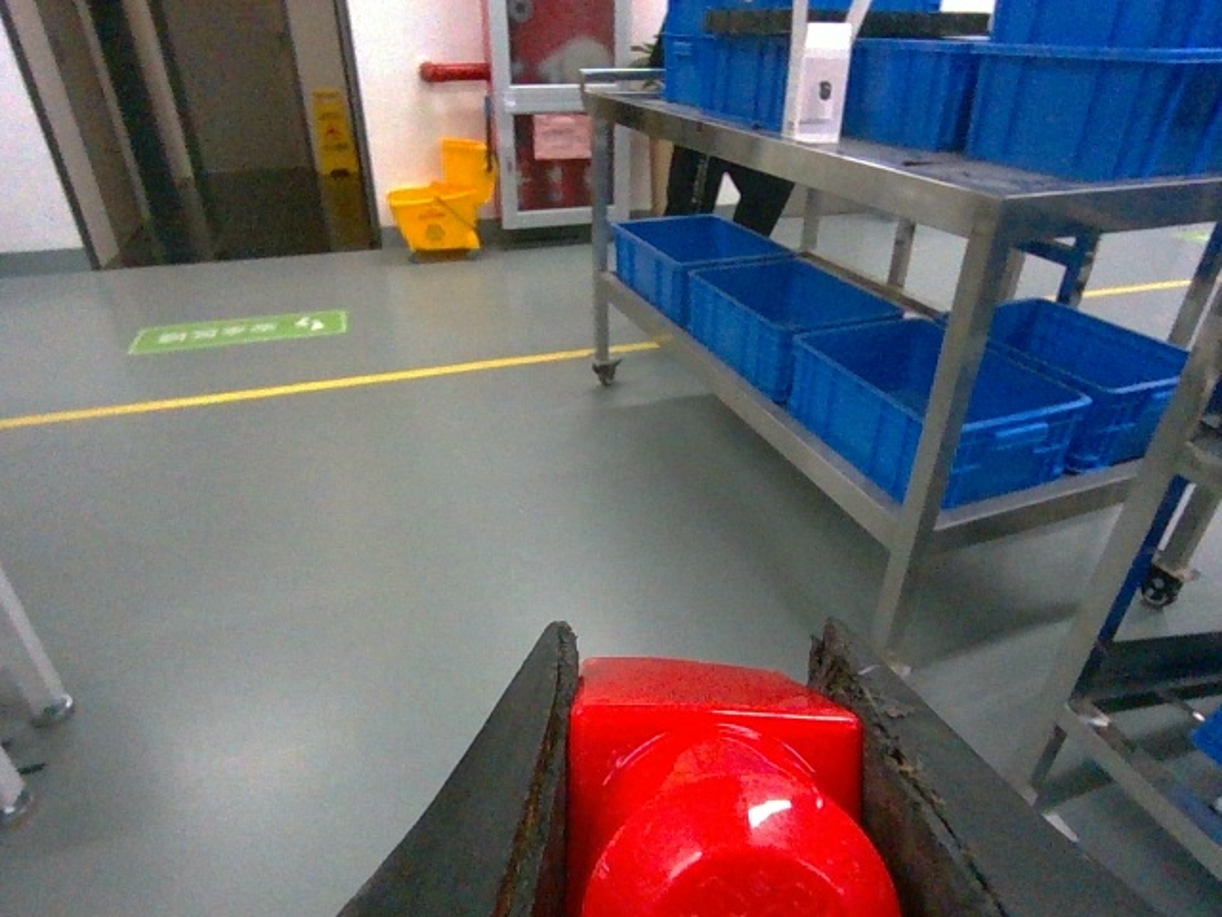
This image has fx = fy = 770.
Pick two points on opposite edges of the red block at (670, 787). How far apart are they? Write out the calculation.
Physical size ≈ 3.1 cm
Edge pixels: (569, 787), (860, 787)
Apparent size = 860 - 569 = 291 px
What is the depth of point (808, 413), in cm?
148.2
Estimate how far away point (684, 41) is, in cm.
192.2
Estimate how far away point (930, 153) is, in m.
1.325
